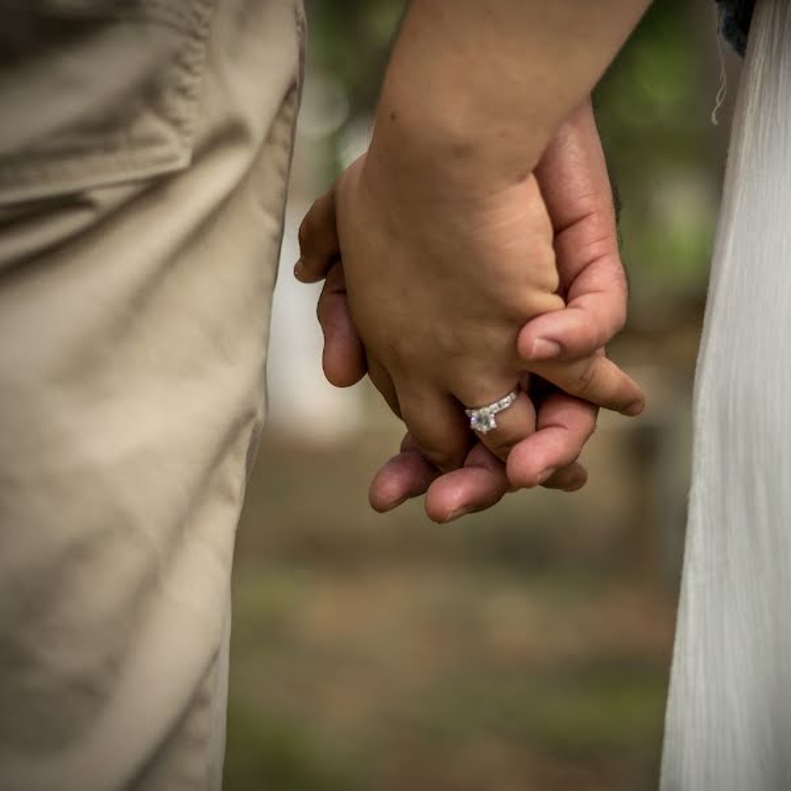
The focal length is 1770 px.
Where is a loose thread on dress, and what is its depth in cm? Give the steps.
Position in the image: (721, 78)
Edges: (716, 125), (720, 30)
Span in pixels = √((720 − 716)² + (125 − 30)²) = 95 px
Physical span ≈ 3.4 cm
Depth = focal length × physical span / span in pixels = 1770 × 3.4 / 95 = 63.3 cm
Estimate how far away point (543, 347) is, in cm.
57.0
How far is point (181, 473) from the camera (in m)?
0.535
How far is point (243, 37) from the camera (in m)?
0.546
